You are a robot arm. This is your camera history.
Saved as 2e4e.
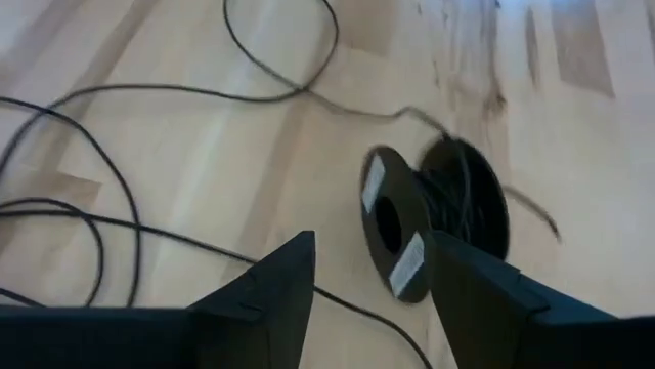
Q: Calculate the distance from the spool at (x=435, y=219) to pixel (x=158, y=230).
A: 128mm.
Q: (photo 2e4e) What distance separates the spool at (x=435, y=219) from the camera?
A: 131mm.
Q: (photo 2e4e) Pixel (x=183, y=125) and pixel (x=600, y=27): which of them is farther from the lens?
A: Pixel (x=600, y=27).
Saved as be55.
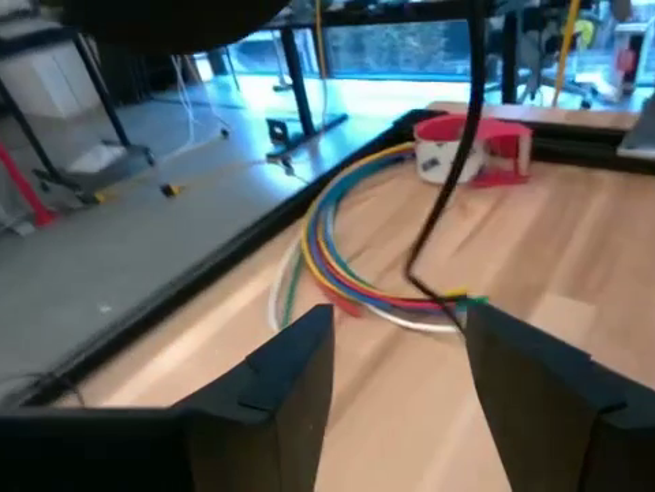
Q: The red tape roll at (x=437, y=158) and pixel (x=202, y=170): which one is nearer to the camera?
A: The red tape roll at (x=437, y=158).
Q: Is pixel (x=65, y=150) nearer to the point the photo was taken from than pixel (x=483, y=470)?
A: No.
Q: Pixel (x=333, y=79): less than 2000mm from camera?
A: No.
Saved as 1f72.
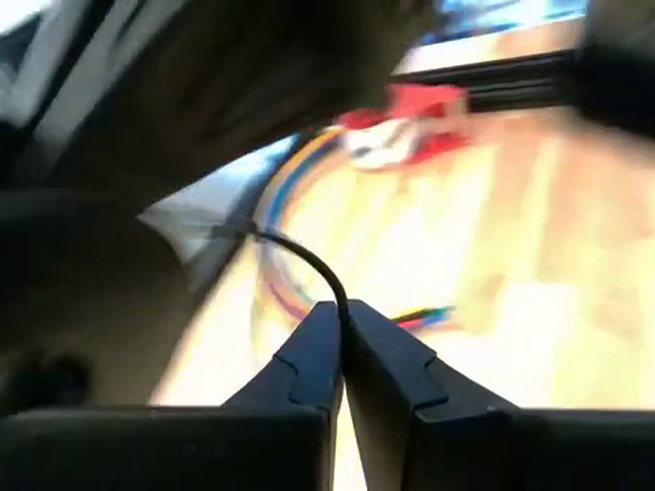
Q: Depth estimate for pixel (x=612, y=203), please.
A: 357mm.
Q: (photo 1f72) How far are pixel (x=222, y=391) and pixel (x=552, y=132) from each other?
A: 384mm.
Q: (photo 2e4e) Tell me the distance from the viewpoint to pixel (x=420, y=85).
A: 226mm.
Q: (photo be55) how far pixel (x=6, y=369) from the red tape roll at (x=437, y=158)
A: 1811mm.
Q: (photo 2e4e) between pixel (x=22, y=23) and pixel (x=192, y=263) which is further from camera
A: Pixel (x=22, y=23).
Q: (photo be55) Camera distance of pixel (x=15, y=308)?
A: 1977mm.
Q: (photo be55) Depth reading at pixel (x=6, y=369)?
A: 1643mm.
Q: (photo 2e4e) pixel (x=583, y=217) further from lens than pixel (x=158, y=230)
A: Yes.
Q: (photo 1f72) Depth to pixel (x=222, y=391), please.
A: 360mm.
